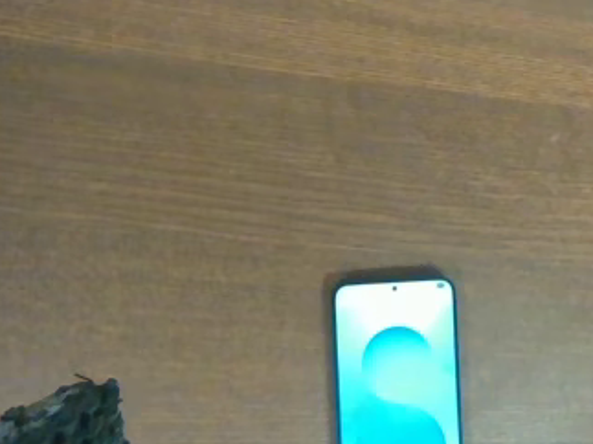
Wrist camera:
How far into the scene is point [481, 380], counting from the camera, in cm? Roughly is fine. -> Approximately 36 centimetres
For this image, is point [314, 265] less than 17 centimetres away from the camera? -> No
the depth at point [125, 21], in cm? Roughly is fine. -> Approximately 37 centimetres
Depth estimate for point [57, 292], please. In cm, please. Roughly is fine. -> Approximately 36 centimetres
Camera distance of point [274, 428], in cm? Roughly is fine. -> Approximately 36 centimetres
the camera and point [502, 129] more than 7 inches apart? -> Yes
